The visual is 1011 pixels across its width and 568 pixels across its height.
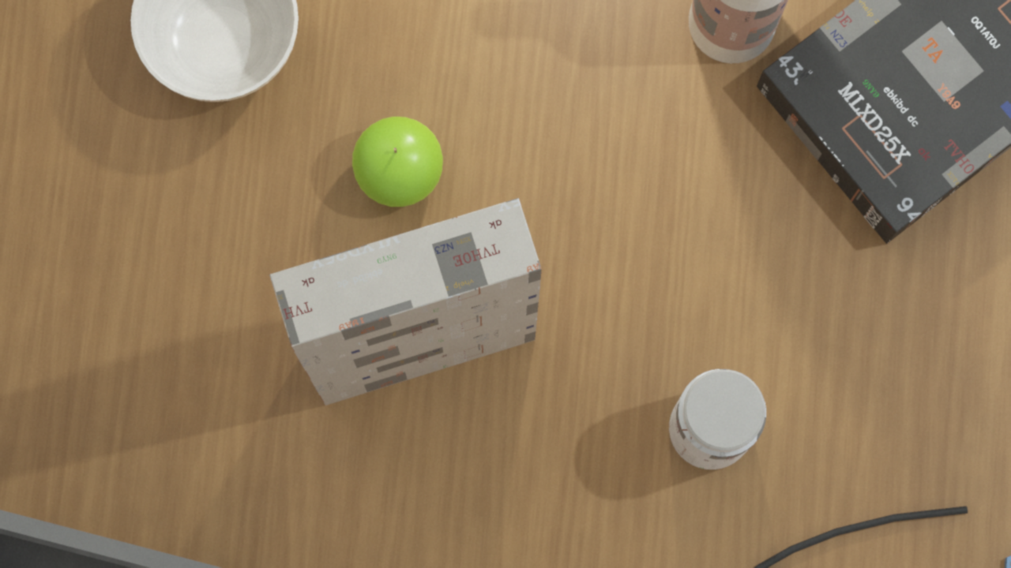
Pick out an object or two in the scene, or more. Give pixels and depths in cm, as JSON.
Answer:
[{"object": "bowl", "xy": [214, 43], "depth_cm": 197.8}, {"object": "box", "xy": [413, 302], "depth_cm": 161.5}]

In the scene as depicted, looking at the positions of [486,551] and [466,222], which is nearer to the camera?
[466,222]

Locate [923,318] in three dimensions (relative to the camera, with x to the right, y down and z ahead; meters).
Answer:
(0.355, 0.029, 1.939)

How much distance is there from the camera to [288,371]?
1930 millimetres

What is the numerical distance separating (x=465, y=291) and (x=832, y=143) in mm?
442

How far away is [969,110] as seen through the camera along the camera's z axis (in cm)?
192.0

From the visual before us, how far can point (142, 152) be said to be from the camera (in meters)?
1.964

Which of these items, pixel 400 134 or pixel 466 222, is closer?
pixel 466 222

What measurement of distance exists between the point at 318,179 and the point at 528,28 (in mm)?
225

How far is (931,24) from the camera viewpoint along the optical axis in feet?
6.342

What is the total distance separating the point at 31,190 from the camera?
1.958 m

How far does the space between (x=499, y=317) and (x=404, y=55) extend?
0.322 m

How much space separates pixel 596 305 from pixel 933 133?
0.318m

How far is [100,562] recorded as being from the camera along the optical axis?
1897mm

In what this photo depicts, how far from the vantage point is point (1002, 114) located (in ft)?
6.296

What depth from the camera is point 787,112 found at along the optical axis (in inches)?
76.54

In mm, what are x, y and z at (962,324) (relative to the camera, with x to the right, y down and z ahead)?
(388, 34, 1938)
